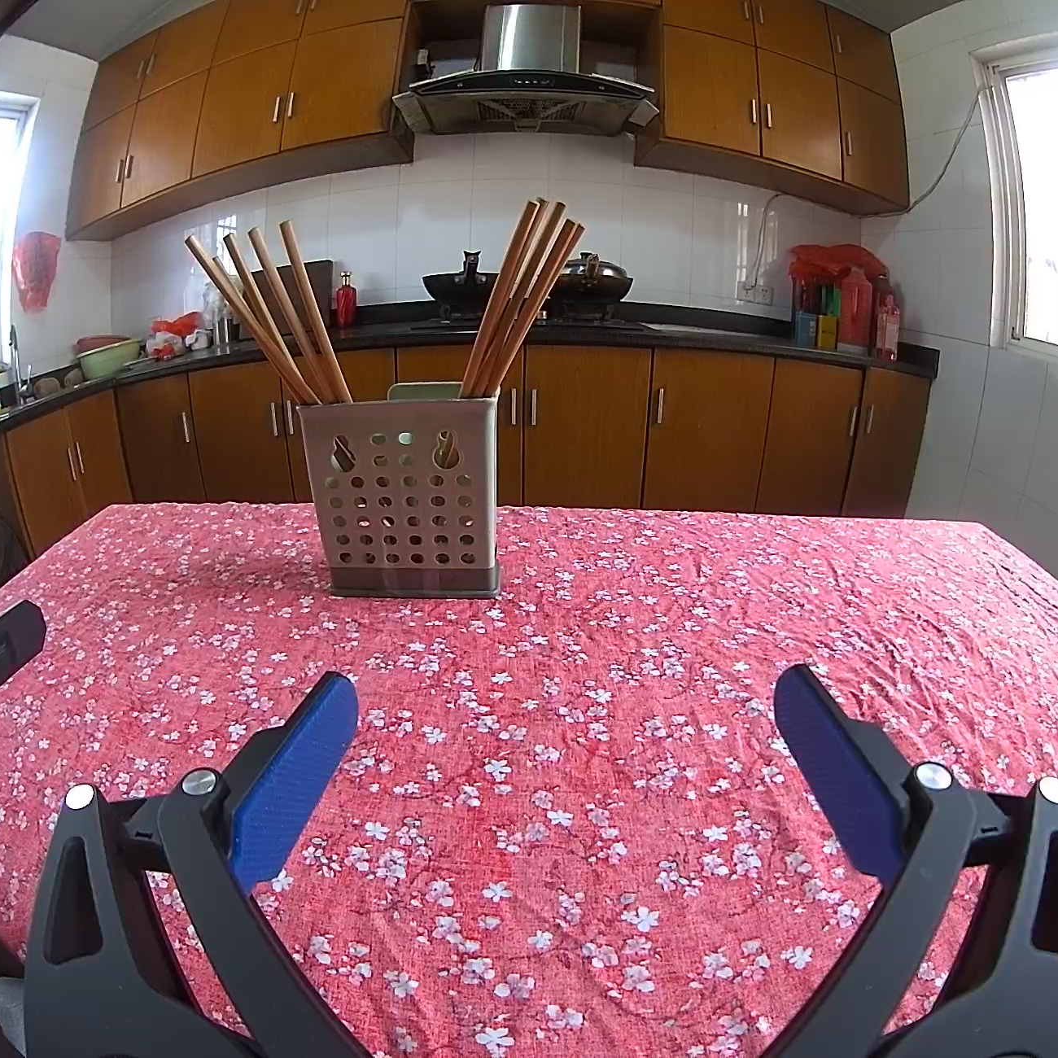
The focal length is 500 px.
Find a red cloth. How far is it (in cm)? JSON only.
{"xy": [566, 839], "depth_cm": 18.5}
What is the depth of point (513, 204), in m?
1.672
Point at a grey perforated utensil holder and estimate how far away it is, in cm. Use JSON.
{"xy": [403, 497], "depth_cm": 32.1}
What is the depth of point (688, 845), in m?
0.181
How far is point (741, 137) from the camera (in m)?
1.303
